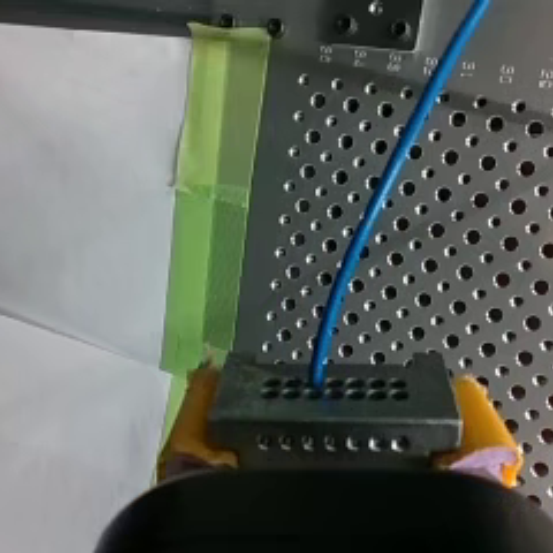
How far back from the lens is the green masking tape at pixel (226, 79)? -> 410 millimetres.
